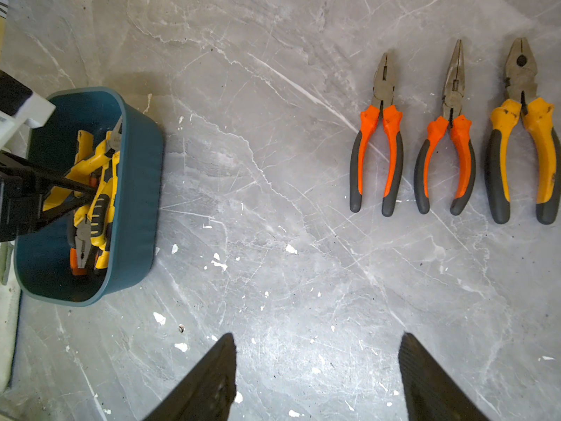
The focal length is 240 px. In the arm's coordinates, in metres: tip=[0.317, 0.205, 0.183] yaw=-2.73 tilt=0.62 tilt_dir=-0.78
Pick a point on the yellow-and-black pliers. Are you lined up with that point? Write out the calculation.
Yellow-and-black pliers: pixel (524, 106)
Spot straight below the gripper: (353, 278)
Error right in the image ≈ 0.165 m
Error up in the image ≈ 0.163 m
Image right, in the arm's axes = (cos(yaw), sin(yaw)) = (cos(-2.73), sin(-2.73)) = (-0.916, -0.400)
Image up, in the arm's axes = (-sin(yaw), cos(yaw)) = (0.400, -0.916)
Move = error right × image right + error up × image up = 0.165 × (-0.916, -0.400) + 0.163 × (0.400, -0.916) = (-0.086, -0.215) m
Target = tip + move = (0.317, 0.205) + (-0.086, -0.215) = (0.231, -0.010) m
Distance to move = √((-0.086)² + (-0.215)²) = 0.232 m
Lined up (within 0.02 m)? 0.232 ≥ 0.02, so no
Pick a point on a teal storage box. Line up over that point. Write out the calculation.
Teal storage box: pixel (89, 108)
Spot straight below the gripper: (353, 278)
Error right in the image ≈ -0.350 m
Error up in the image ≈ 0.201 m
Image right, in the arm's axes = (cos(yaw), sin(yaw)) = (cos(-2.73), sin(-2.73)) = (-0.916, -0.400)
Image up, in the arm's axes = (-sin(yaw), cos(yaw)) = (0.400, -0.916)
Move = error right × image right + error up × image up = -0.350 × (-0.916, -0.400) + 0.201 × (0.400, -0.916) = (0.401, -0.044) m
Target = tip + move = (0.317, 0.205) + (0.401, -0.044) = (0.718, 0.161) m
Distance to move = √(0.401² + (-0.044)²) = 0.403 m
Lined up before moving (within 0.02 m)? 0.403 ≥ 0.02, so no
